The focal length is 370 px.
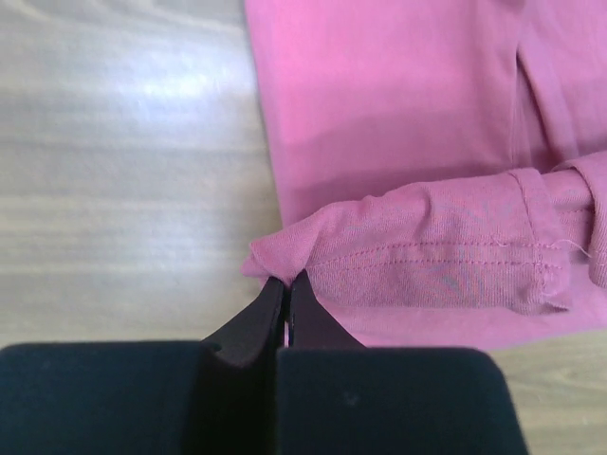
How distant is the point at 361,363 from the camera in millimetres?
33

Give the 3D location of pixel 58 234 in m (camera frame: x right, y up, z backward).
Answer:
(-0.130, -0.001, -0.193)

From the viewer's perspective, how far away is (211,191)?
0.192m

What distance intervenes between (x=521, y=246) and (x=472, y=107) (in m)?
0.078

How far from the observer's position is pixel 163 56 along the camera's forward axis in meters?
0.171

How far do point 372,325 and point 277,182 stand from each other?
0.085m

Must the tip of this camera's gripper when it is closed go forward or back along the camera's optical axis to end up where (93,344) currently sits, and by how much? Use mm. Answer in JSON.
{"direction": "back", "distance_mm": 115}

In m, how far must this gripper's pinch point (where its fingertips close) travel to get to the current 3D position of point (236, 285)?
0.070

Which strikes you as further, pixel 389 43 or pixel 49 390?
pixel 389 43

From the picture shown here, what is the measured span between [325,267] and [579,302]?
0.427 ft

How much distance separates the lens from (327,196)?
192mm

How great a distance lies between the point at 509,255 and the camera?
144 millimetres

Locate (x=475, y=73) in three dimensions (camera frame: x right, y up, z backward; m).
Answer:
(0.082, 0.077, -0.178)

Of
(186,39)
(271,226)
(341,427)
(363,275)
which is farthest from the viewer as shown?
(271,226)

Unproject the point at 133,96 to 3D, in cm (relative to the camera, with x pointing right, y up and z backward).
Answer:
(-8.2, 6.5, -17.5)

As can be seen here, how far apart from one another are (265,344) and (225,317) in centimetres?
14.6

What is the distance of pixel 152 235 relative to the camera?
0.646 ft

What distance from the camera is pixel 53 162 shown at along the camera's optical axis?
181mm

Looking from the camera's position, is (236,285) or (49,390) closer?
(49,390)

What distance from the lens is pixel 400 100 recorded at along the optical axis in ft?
0.595

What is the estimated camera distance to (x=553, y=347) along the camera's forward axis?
0.241m

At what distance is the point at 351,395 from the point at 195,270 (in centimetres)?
18.6

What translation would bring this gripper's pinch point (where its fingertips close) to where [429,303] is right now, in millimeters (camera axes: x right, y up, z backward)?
(56, -13, -2)

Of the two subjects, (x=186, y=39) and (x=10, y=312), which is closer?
(x=186, y=39)

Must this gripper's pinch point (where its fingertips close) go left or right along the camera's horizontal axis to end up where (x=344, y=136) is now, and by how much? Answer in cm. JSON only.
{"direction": "right", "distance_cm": 2.5}

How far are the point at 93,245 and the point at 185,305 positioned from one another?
0.191ft

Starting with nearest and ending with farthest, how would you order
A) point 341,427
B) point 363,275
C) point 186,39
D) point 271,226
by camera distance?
point 341,427
point 363,275
point 186,39
point 271,226
